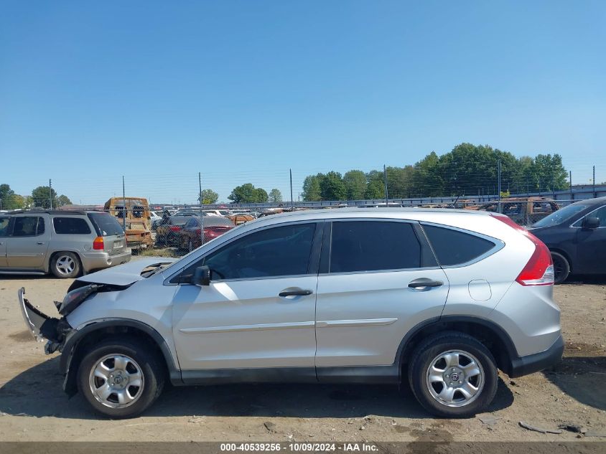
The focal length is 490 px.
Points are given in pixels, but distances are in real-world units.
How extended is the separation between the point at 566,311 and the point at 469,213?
13.4 feet

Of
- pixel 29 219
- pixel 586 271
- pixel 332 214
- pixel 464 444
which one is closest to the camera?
pixel 464 444

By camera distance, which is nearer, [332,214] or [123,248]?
[332,214]

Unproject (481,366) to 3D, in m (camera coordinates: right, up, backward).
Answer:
(1.48, -1.16, -4.08)

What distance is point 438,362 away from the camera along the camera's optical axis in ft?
13.4

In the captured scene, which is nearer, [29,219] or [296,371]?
[296,371]

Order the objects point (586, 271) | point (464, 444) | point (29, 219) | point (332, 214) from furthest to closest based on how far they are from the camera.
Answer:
point (29, 219) → point (586, 271) → point (332, 214) → point (464, 444)

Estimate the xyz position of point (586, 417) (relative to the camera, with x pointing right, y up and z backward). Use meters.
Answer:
(2.41, -1.62, -4.18)

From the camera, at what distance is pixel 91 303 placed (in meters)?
4.32

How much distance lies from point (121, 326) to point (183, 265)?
0.76m

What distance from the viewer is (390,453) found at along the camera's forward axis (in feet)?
11.9

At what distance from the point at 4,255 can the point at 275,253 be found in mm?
10029

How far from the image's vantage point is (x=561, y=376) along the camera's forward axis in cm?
508

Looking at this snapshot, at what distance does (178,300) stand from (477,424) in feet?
8.87

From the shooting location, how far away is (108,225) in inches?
485

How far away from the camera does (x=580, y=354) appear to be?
5635mm

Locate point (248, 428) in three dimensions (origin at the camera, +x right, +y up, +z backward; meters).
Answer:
(-0.45, -1.67, -4.06)

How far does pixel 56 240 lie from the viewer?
460 inches

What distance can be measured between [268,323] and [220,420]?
38.0 inches

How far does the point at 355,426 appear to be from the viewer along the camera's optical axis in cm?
405

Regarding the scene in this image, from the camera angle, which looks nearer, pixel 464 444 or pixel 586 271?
pixel 464 444

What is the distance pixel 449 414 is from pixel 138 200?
2003 cm

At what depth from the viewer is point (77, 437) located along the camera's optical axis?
3952 mm
